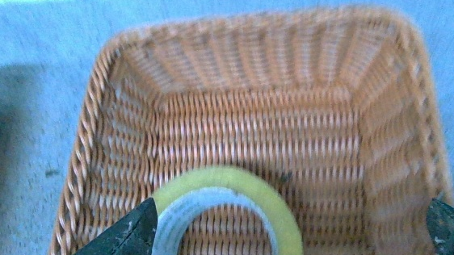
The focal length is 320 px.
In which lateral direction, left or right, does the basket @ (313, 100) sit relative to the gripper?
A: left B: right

B: right

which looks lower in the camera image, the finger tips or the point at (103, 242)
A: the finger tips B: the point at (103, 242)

B: the point at (103, 242)

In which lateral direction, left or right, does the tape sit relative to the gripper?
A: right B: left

B: left

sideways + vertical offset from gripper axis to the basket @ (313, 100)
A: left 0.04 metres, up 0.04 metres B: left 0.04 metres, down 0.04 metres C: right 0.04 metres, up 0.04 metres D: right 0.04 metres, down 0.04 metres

D: right 0.04 metres, down 0.04 metres

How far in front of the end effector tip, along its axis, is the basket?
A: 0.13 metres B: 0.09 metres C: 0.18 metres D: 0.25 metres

C: 0.18 metres

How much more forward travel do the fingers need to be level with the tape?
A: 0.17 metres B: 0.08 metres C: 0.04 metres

B: 0.08 metres

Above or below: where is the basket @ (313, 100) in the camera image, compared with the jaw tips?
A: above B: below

A: above

